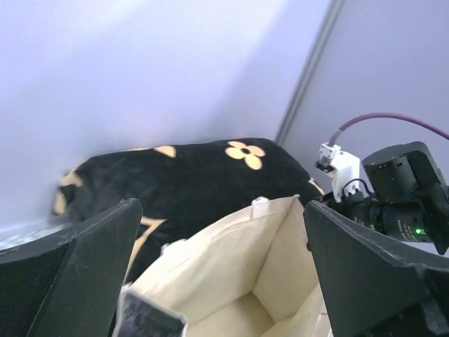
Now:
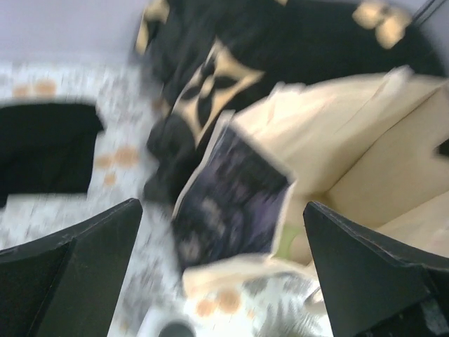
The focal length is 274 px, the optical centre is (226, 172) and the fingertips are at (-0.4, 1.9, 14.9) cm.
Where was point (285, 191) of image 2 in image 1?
[182, 331]
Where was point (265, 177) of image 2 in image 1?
[167, 323]
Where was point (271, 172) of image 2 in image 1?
[169, 319]
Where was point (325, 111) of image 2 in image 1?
[215, 241]
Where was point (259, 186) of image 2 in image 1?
[167, 330]
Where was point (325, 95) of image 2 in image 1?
[209, 233]
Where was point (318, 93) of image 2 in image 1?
[202, 234]
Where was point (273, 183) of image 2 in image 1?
[175, 326]
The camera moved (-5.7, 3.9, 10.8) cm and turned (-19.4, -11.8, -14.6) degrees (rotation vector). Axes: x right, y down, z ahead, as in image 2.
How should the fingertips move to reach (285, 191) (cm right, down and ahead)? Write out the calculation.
In image 1: (182, 331)
Lens distortion: small
Without the rotation = (182, 331) rotated by (19.4, 11.8, 14.6) degrees = (218, 216)
Shift in x = 218 - 285 = -67 px
Pixels from centre = 218 - 226 = -8 px
Depth = (focal length * move right - pixels from centre * move ahead) / shift = (274 * (-5.7) - (-8) * 10.8) / (-67) = (-1561.8 - (-86.4)) / (-67) = -1475.4 / (-67) = 22.0 cm
Right of the camera = (x - centre x) * depth / focal length = (285 - 226) * 22.0 / 274 = 4.7 cm
Down from the camera = (y - centre y) * depth / focal length = (191 - 172) * 22.0 / 274 = 1.5 cm
Offset = (right, down, depth) - fingertips = (4.7, 1.5, 22.0) - (-0.4, 1.9, 14.9) = (5.1, -0.4, 7.1) cm
Would the fingertips close on that exact spot? no
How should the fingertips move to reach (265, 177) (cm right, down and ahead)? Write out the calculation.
In image 1: (167, 323)
Lens distortion: small
Without the rotation = (167, 323) rotated by (19.4, 11.8, 14.6) degrees = (207, 206)
Shift in x = 207 - 265 = -58 px
Pixels from centre = 207 - 226 = -19 px
Depth = (focal length * move right - pixels from centre * move ahead) / shift = (274 * (-5.7) - (-19) * 10.8) / (-58) = (-1561.8 - (-205.2)) / (-58) = -1356.6 / (-58) = 23.4 cm
Right of the camera = (x - centre x) * depth / focal length = (265 - 226) * 23.4 / 274 = 3.3 cm
Down from the camera = (y - centre y) * depth / focal length = (177 - 172) * 23.4 / 274 = 0.4 cm
Offset = (right, down, depth) - fingertips = (3.3, 0.4, 23.4) - (-0.4, 1.9, 14.9) = (3.7, -1.5, 8.5) cm
Would the fingertips close on that exact spot? no
